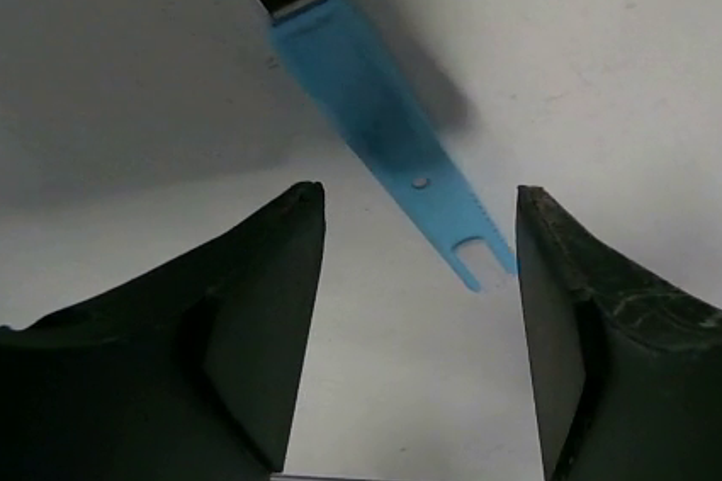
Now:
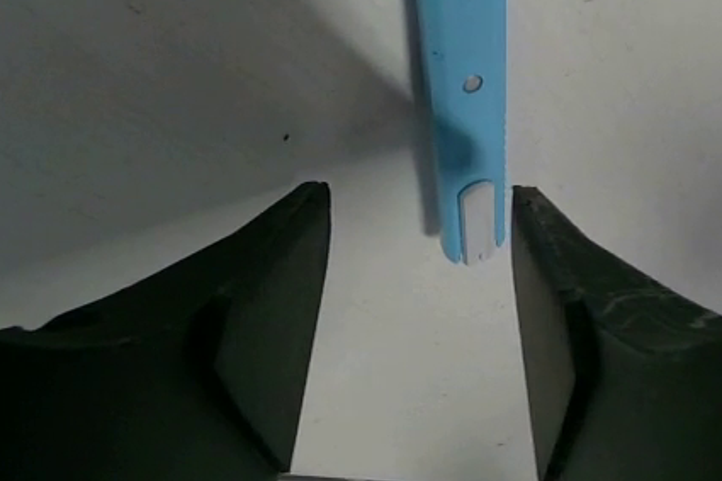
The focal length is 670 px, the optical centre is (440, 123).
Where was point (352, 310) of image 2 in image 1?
hidden
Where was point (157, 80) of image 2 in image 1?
out of view
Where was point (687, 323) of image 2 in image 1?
on the gripper
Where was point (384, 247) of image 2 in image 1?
hidden
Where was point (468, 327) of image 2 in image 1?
hidden
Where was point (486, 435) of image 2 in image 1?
[382, 443]
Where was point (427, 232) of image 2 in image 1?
hidden
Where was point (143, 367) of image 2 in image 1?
on the gripper
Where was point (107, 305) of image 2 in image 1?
on the gripper
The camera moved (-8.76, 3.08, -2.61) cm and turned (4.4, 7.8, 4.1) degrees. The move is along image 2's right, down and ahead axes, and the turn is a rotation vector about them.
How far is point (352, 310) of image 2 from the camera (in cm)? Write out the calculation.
Match in image 1: hidden, so can't triangulate
Estimated depth: about 20.7 cm
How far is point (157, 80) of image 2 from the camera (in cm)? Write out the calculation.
Match in image 1: out of view, so can't triangulate
Estimated depth: about 12.3 cm
